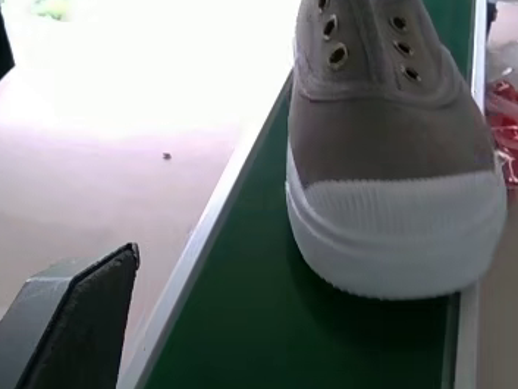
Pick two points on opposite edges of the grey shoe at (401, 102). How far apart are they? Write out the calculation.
Physical size ≈ 5.8 cm
Edges: (292, 102), (474, 102)
Size in the image = 474 − 292 = 182 px
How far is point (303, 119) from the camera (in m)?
0.181
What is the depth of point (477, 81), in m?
0.262
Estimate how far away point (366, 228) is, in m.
0.160
